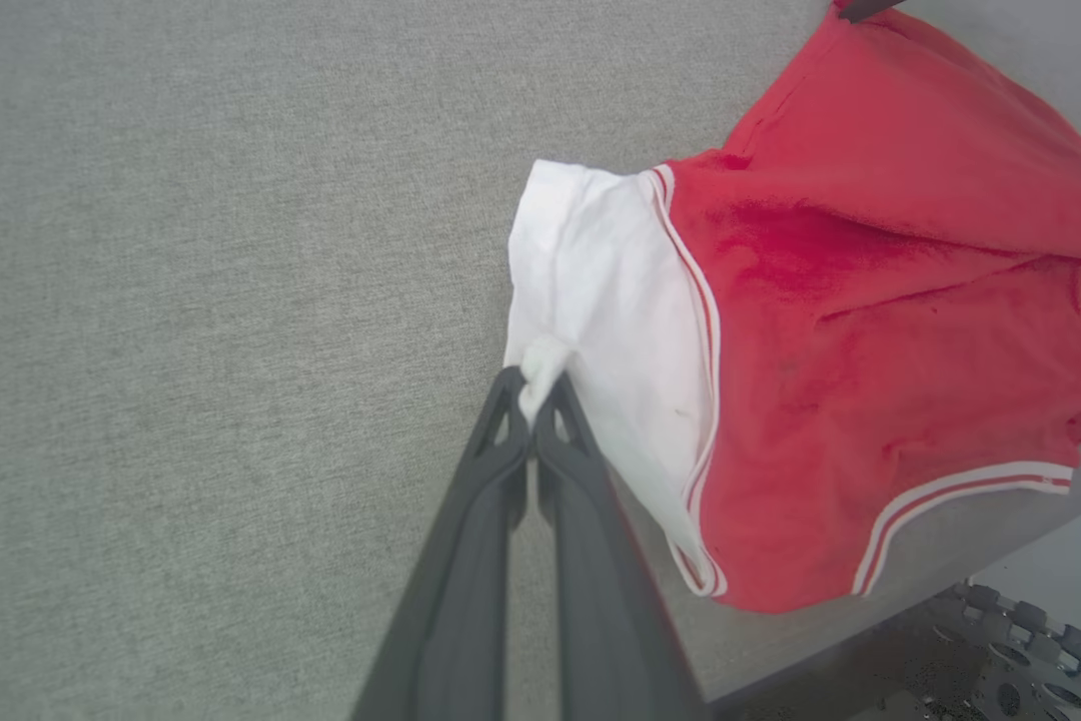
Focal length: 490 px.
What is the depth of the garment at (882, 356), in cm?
23.6
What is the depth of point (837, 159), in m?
0.241
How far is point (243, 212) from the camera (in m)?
0.194
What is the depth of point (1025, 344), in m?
0.235
